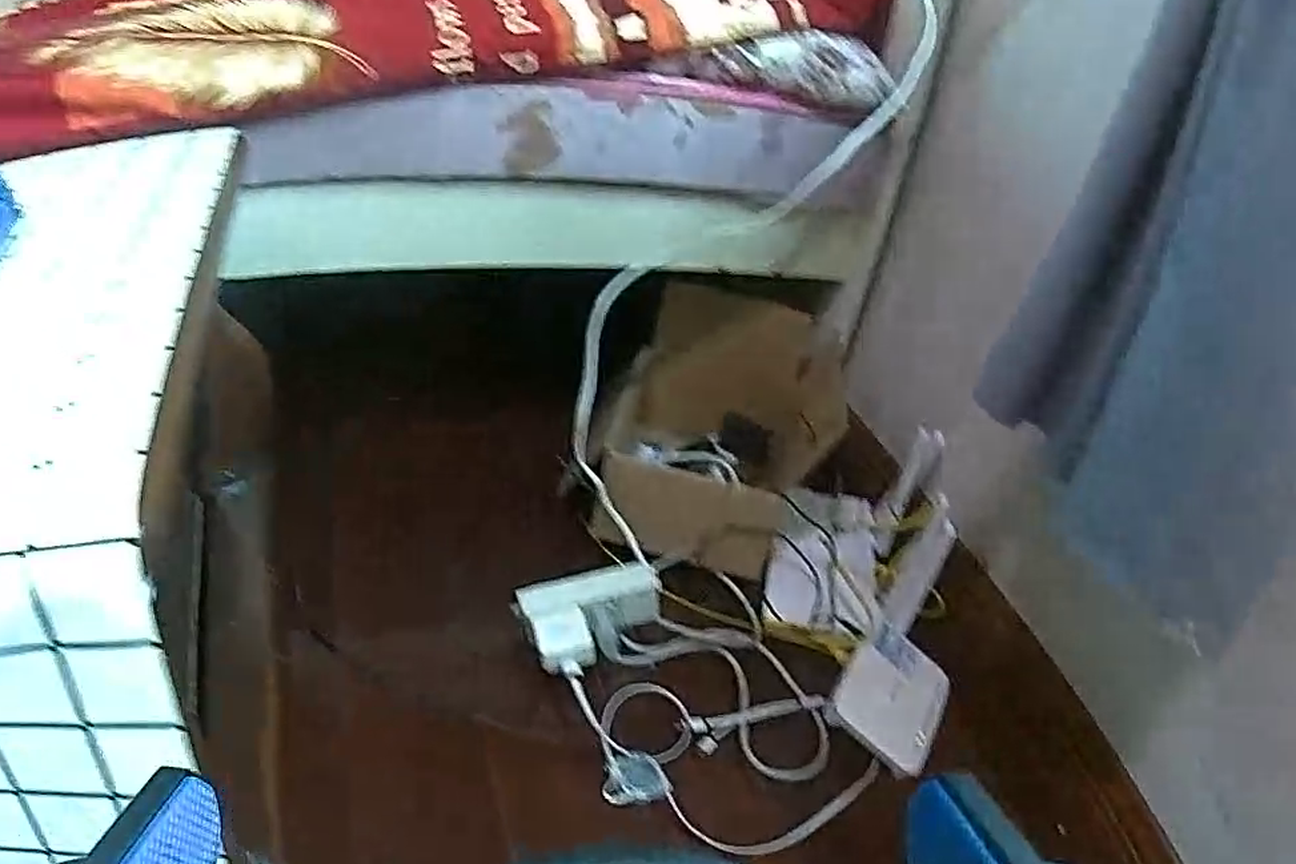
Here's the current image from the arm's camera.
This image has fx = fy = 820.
If you numbered the power strip and the white router from left to right, which would get number 1: the power strip or the white router? The power strip.
In an unaltered print of this photo, which half, right or left, should you tell a friend to check for the white router? Right.
